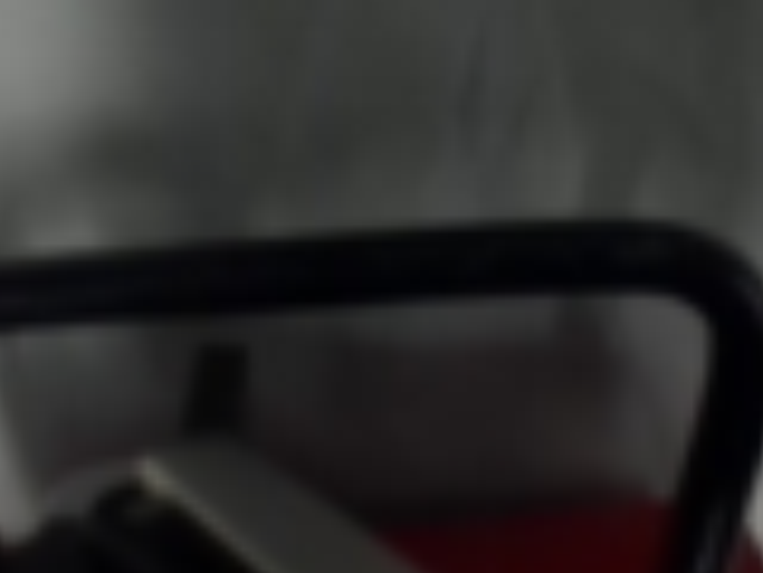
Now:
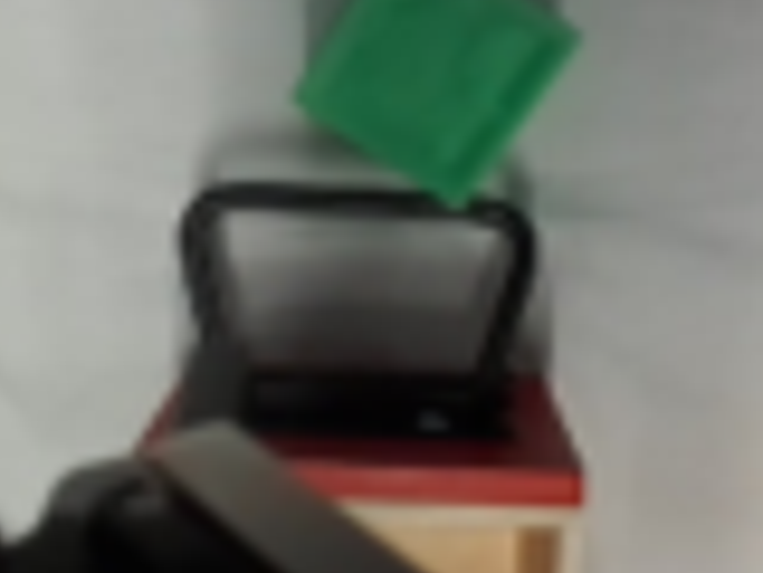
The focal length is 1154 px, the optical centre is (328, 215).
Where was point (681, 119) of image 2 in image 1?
out of view
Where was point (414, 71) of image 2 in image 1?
out of view
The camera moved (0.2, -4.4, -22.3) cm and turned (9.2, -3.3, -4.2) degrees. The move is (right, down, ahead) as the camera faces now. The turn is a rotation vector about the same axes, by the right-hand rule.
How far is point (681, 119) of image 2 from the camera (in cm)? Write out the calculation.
Match in image 1: out of view, so can't triangulate
Estimated depth ≈ 35.3 cm
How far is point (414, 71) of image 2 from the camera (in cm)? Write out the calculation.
Match in image 1: out of view, so can't triangulate
Estimated depth ≈ 31.9 cm
